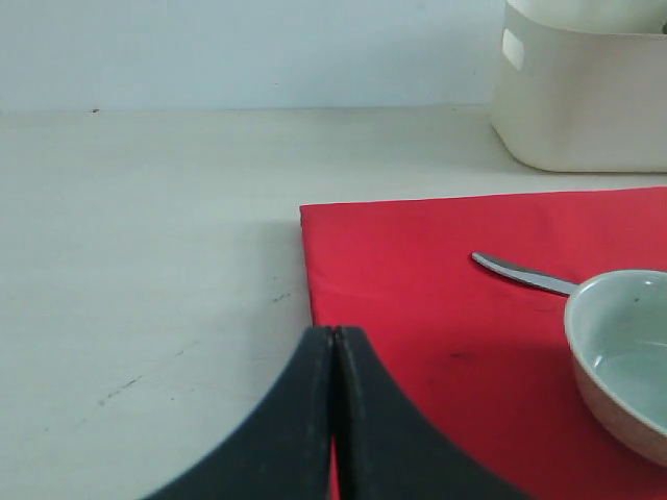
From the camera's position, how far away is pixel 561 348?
1.051ft

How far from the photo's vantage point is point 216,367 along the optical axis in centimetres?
32.4

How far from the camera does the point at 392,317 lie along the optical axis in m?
0.339

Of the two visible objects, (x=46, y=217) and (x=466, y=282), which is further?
(x=46, y=217)

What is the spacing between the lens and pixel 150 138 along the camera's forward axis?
0.589m

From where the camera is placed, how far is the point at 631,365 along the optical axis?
30.6cm

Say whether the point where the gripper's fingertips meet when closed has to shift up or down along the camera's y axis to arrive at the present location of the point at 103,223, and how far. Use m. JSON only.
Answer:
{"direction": "up", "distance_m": 0.035}

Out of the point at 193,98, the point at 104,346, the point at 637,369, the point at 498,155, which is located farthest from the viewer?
the point at 193,98

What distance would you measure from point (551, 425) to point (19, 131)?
24.34 inches

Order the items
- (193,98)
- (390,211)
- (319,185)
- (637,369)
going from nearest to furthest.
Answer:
(637,369) → (390,211) → (319,185) → (193,98)

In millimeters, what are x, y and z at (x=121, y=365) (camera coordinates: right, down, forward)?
(-133, 87, 327)

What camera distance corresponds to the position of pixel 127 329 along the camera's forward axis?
0.350 metres

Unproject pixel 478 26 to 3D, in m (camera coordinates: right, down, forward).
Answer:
(0.176, -0.239, 0.617)

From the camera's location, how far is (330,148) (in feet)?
1.871

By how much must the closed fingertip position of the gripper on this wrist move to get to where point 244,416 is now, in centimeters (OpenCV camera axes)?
(-5.2, 7.7, 17.6)

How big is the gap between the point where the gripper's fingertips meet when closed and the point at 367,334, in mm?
209

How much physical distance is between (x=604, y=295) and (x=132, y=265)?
0.331 meters

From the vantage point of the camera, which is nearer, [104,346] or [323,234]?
[104,346]

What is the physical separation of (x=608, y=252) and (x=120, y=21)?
55.2cm

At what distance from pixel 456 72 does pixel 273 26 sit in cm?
23.3

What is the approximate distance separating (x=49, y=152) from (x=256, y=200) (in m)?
0.253

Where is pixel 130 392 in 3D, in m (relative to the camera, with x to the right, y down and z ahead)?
(-0.120, 0.099, 0.310)

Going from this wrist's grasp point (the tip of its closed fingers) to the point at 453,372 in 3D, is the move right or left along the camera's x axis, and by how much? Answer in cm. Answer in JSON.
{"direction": "right", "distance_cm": 7.1}

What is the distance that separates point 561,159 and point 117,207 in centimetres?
42.7

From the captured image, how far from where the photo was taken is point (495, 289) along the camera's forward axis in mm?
359

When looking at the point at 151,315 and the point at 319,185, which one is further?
the point at 319,185

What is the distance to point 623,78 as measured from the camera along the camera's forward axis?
451 mm
